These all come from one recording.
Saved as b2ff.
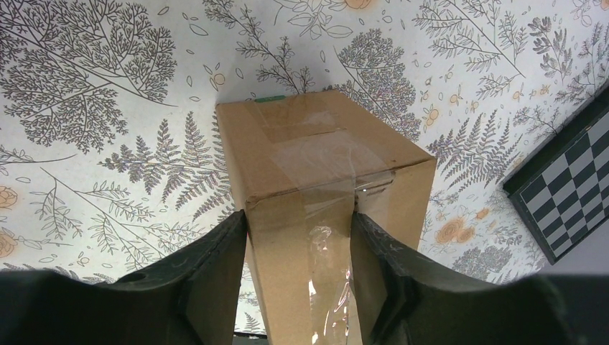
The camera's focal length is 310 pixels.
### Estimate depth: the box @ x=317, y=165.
145 mm.

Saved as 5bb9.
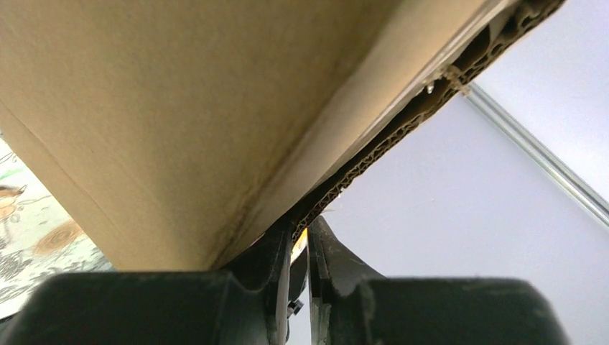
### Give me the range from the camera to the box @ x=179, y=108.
77 mm.

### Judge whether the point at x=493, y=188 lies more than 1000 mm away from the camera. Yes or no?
No.

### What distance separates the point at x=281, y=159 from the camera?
74 mm.

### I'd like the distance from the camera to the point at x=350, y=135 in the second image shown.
77 mm.

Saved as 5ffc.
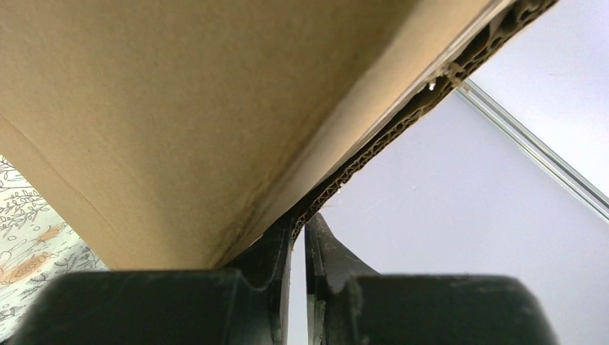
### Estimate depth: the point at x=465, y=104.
727 mm.

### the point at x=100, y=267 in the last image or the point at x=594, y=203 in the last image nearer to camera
The point at x=100, y=267 in the last image.

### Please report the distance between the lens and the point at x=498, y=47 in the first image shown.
284 mm.

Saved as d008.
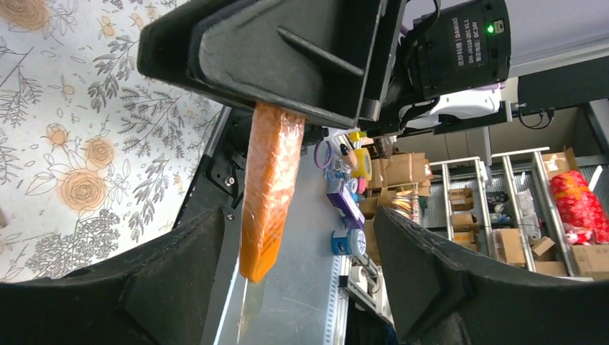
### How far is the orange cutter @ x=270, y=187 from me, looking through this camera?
130 mm.

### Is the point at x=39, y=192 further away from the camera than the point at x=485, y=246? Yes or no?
No.

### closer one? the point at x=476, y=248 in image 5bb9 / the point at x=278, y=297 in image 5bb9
The point at x=278, y=297 in image 5bb9.

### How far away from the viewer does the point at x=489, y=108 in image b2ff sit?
322 mm.

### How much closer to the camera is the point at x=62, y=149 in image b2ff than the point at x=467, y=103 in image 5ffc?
531 mm.

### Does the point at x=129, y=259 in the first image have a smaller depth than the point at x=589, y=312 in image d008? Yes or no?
No.

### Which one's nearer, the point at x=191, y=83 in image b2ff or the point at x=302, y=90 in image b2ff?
The point at x=191, y=83 in image b2ff.

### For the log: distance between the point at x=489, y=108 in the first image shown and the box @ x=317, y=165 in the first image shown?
266 mm.

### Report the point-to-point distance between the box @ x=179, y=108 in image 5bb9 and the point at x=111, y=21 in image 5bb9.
25 mm.

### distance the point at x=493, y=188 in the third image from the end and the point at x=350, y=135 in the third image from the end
804 mm.

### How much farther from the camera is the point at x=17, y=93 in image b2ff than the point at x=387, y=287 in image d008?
43 mm.

